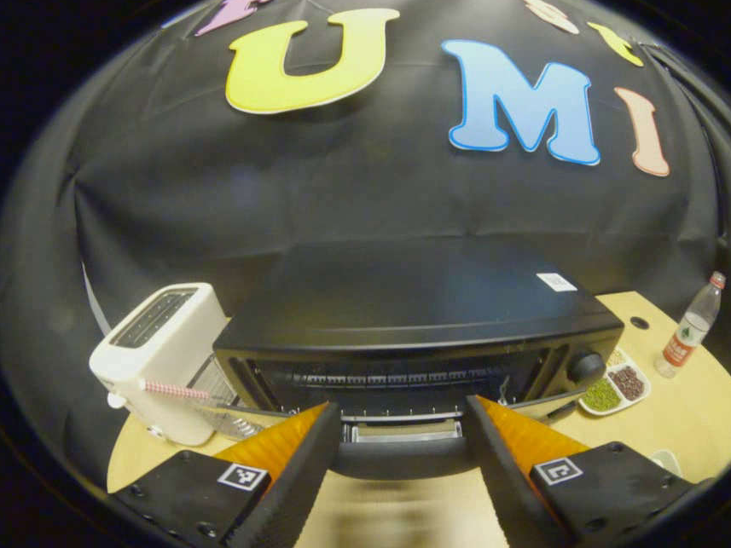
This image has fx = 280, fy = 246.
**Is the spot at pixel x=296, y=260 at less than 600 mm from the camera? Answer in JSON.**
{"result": true}

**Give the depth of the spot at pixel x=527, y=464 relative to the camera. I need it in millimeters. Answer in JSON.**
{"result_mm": 61}

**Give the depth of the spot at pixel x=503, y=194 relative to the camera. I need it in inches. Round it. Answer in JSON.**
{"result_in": 17}

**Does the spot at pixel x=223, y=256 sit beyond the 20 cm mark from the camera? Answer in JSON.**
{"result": true}

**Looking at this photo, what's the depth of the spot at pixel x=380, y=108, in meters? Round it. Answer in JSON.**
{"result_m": 0.39}

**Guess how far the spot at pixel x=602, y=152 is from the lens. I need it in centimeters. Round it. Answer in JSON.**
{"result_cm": 37}

